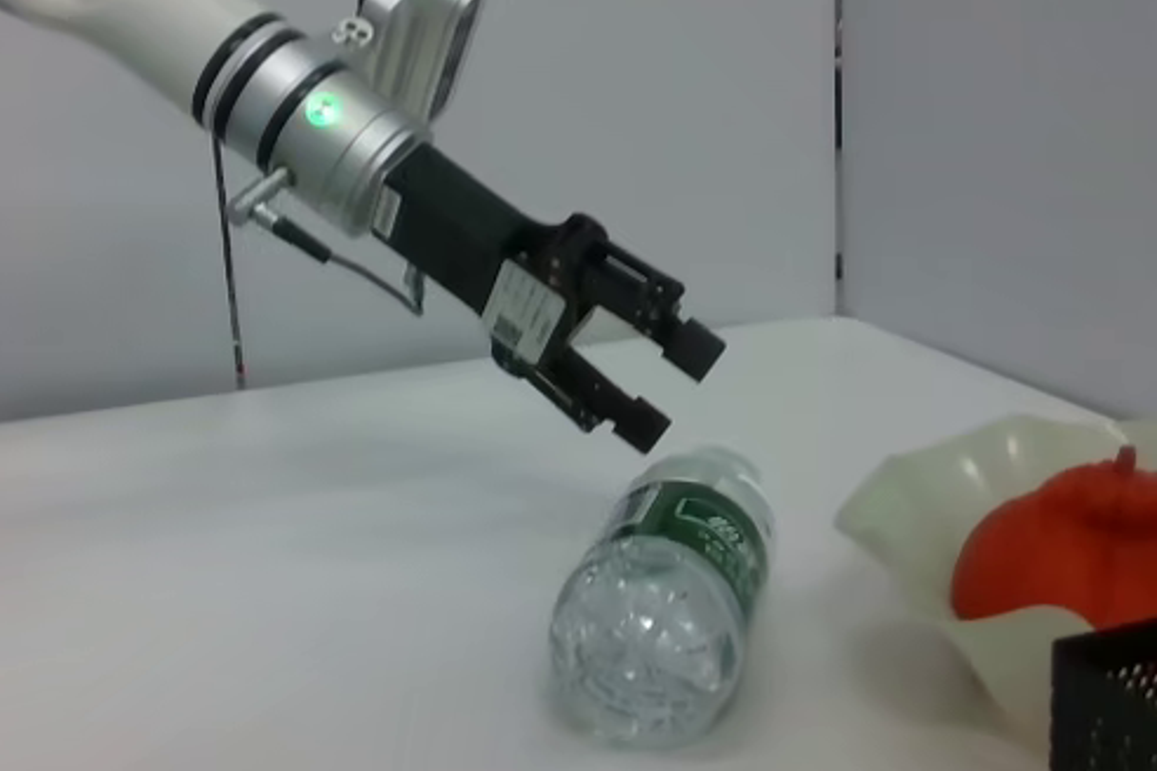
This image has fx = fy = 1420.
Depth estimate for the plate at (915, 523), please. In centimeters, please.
48.7cm
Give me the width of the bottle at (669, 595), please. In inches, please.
2.3in
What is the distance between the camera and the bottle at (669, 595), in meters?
0.430m
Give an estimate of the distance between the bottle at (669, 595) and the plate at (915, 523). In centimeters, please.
10.7cm
